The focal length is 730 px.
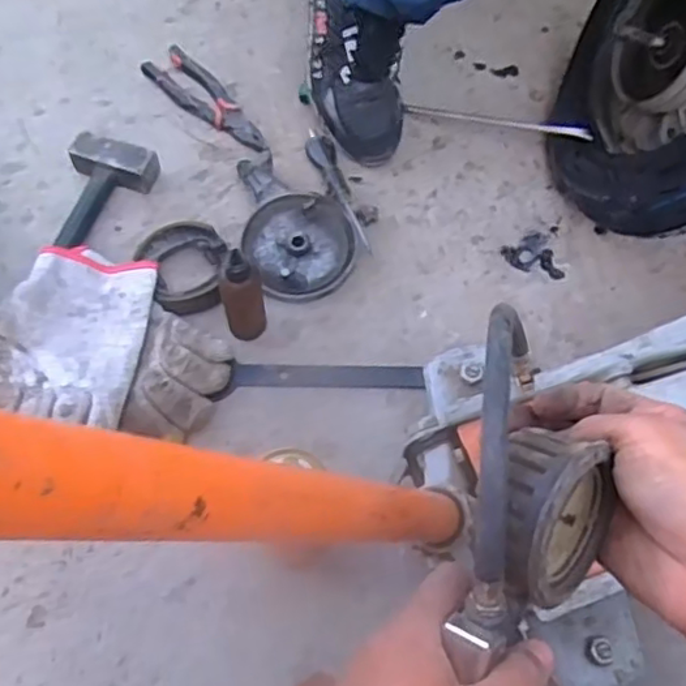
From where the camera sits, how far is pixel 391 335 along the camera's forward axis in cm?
76.0

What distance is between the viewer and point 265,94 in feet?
2.872

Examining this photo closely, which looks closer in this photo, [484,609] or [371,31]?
[484,609]

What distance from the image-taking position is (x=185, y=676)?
2.066 feet

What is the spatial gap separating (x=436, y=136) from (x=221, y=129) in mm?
253

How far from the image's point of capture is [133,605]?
65.1 centimetres

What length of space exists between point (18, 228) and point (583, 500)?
0.673 meters

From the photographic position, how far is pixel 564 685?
554mm

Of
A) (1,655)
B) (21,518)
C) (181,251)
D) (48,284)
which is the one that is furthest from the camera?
(181,251)

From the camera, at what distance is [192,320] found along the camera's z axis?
73.9cm

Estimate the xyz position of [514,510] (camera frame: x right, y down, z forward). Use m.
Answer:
(0.072, 0.070, 0.307)

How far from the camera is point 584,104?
0.833 metres

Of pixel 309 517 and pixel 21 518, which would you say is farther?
pixel 309 517

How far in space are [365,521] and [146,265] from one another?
47.2 centimetres

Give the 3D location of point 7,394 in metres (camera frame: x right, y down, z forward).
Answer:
(-0.302, 0.046, 0.659)

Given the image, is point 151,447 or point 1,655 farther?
point 1,655

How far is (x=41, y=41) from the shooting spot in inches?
34.41

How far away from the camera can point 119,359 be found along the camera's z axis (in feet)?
2.259

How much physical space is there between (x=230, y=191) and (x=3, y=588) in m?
0.464

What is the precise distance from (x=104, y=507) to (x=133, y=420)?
1.682 feet

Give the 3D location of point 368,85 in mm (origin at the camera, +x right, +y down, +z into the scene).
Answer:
(28, -280, 795)

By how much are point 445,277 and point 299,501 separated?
0.530m

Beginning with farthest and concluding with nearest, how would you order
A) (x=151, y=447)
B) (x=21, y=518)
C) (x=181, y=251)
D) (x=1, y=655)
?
(x=181, y=251)
(x=1, y=655)
(x=151, y=447)
(x=21, y=518)
